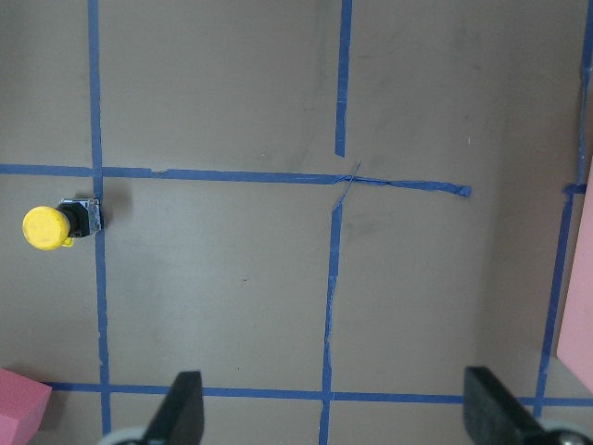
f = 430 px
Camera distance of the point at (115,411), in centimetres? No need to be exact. 48 centimetres
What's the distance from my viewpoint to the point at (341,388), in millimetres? 474 millimetres
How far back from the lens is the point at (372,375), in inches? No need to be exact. 19 inches
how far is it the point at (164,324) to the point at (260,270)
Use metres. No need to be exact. 0.12 metres
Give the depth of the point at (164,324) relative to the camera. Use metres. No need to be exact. 0.46 metres
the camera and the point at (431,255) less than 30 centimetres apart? No
